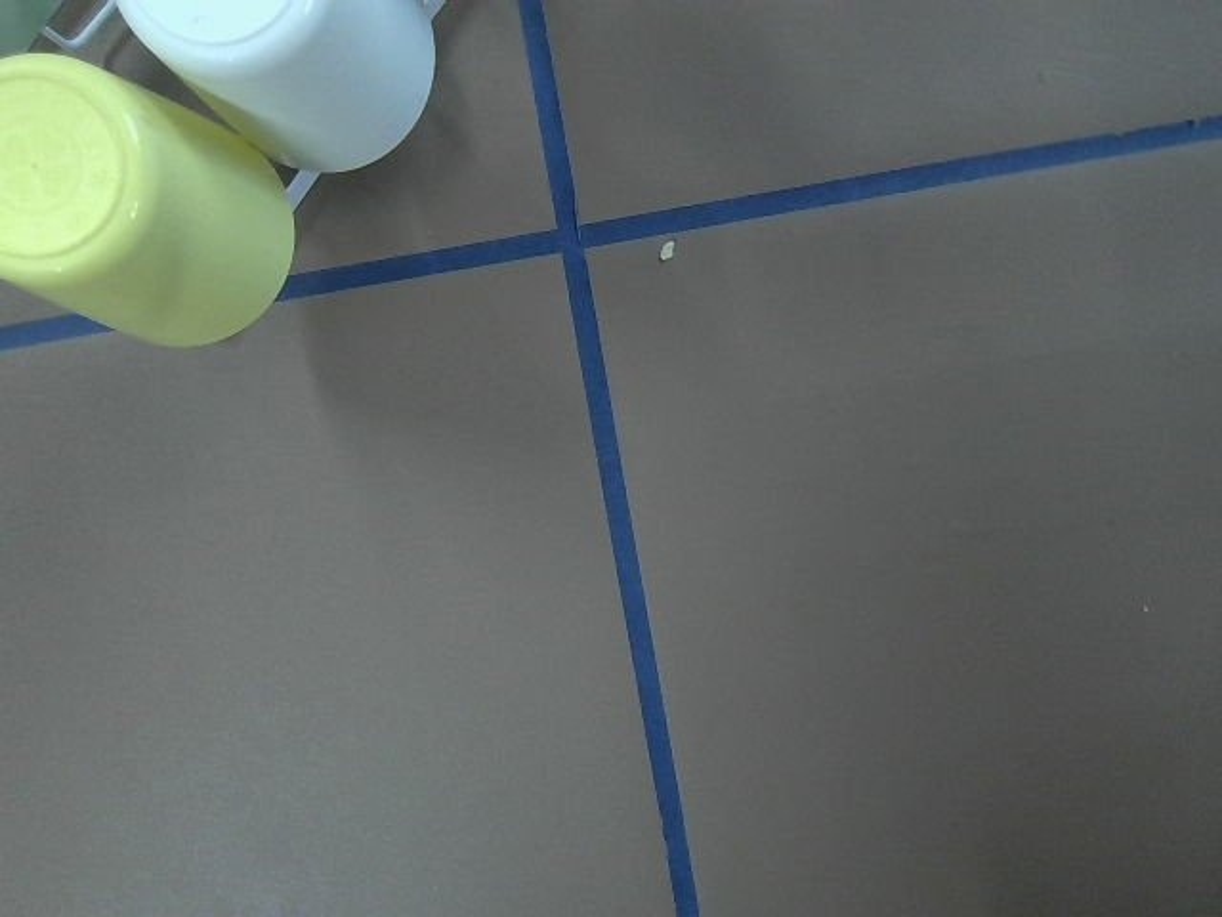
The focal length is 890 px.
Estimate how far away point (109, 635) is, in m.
0.38
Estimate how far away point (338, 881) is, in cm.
39.0
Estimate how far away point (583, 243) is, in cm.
37.5
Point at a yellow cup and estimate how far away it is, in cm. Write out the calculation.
Pixel: (146, 220)
Edges: (78, 311), (172, 104)
Apparent span = √((172 - 78)² + (311 - 104)²) = 227 px
Actual span ≈ 6.1 cm
Distance from the camera = focal length · actual span / apparent span = 890 · 6.1 / 227 = 23.9 cm
